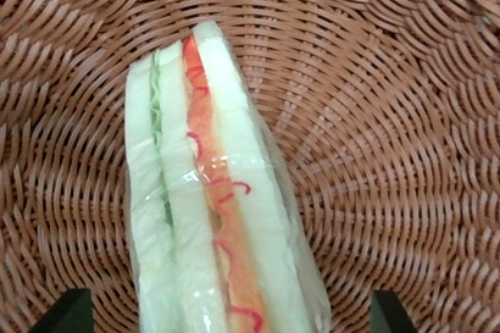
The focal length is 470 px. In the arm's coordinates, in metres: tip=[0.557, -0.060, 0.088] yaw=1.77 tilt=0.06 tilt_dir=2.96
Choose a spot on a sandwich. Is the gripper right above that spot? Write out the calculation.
Sandwich: pixel (212, 238)
Spot straight below the gripper: (235, 298)
Gap right in the picture ~ -0.006 m
Gap up in the picture ~ 0.027 m
Picture right, in the arm's axes = (cos(yaw), sin(yaw)) = (cos(1.77), sin(1.77)) = (-0.198, 0.980)
Picture up, in the arm's axes = (-sin(yaw), cos(yaw)) = (-0.980, -0.198)
Move = gap right * picture right + gap up * picture up = -0.006 * (-0.198, 0.980) + 0.027 * (-0.980, -0.198) = (-0.025, -0.011) m
Goal = tip + move = (0.557, -0.060) + (-0.025, -0.011) = (0.532, -0.071) m
Length of the move = sqrt((-0.025)**2 + (-0.011)**2) = 0.027 m
Lined up (within 0.02 m)? 0.027 >= 0.02, so no
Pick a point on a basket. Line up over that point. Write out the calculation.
Basket: pixel (426, 92)
Spot straight below the gripper: (235, 298)
Gap right in the picture ~ 0.091 m
Gap up in the picture ~ 0.069 m
Picture right, in the arm's axes = (cos(yaw), sin(yaw)) = (cos(1.77), sin(1.77)) = (-0.198, 0.980)
Picture up, in the arm's axes = (-sin(yaw), cos(yaw)) = (-0.980, -0.198)
Move = gap right * picture right + gap up * picture up = 0.091 * (-0.198, 0.980) + 0.069 * (-0.980, -0.198) = (-0.086, 0.076) m
Goal = tip + move = (0.557, -0.060) + (-0.086, 0.076) = (0.471, 0.016) m
Length of the move = sqrt((-0.086)**2 + 0.076**2) = 0.115 m
Lined up to begin with (within 0.02 m)? 0.115 >= 0.02, so no
